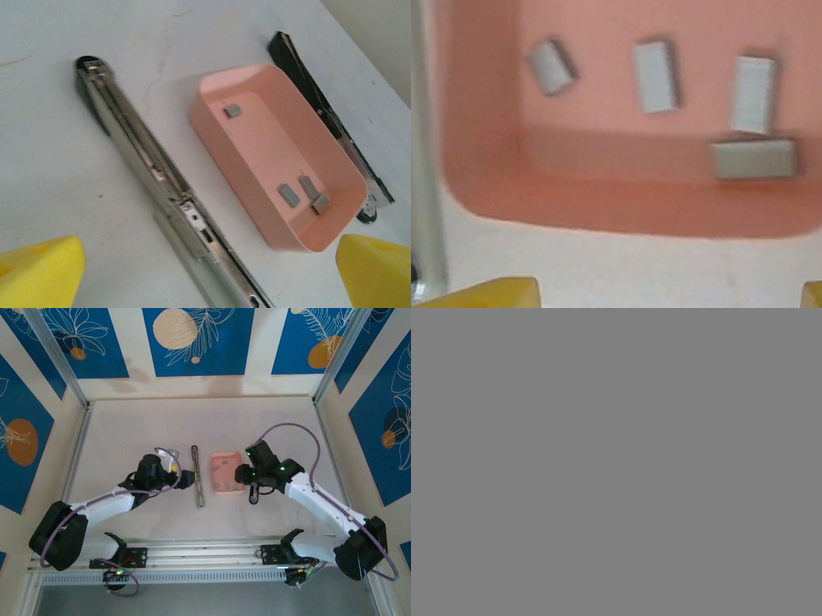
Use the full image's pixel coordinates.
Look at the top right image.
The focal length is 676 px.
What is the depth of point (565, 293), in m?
0.250
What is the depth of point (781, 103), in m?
0.220
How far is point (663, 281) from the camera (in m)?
0.238
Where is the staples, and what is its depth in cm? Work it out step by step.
Location: (656, 76)
Edges: (651, 41), (660, 113)
Size in the image = √((660 - 651)² + (113 - 41)²) = 73 px
Real size ≈ 2.4 cm
Depth = focal length × real size / size in the image = 676 × 2.4 / 73 = 22.2 cm
